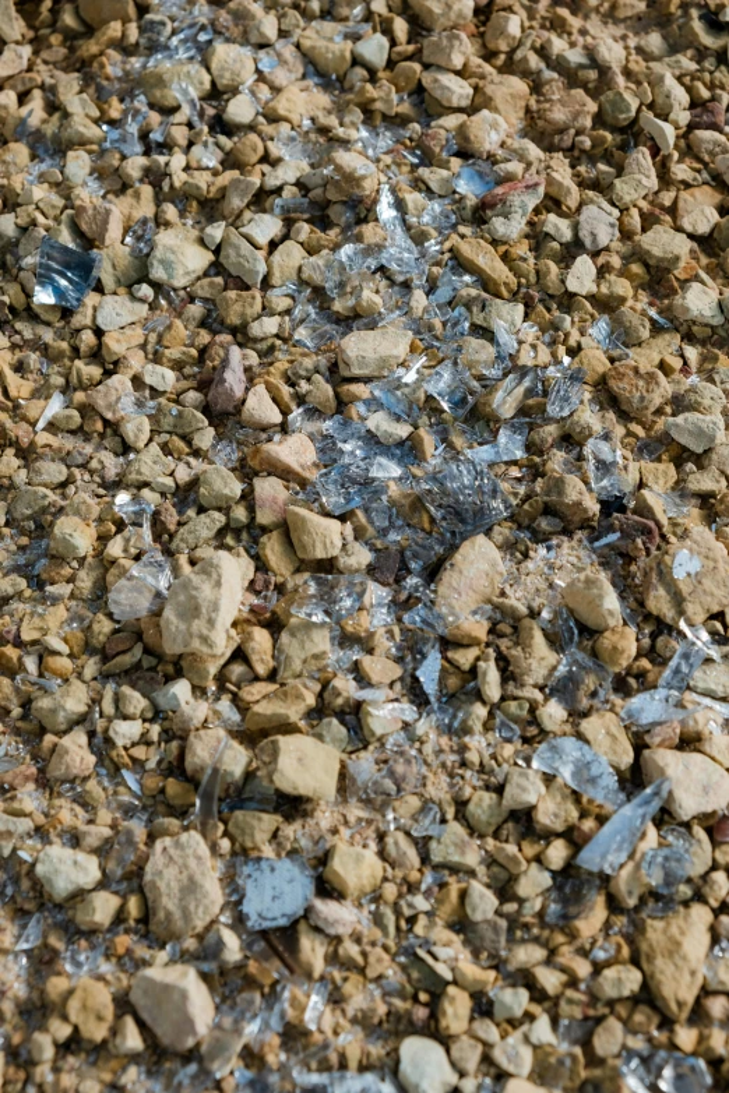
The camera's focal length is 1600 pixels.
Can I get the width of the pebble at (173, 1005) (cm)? It's about 2.5 cm across.
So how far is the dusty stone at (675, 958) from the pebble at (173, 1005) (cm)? Straight line: 18.2 cm.
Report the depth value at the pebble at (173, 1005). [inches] Close to 22.6 in.
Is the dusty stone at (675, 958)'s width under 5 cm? yes
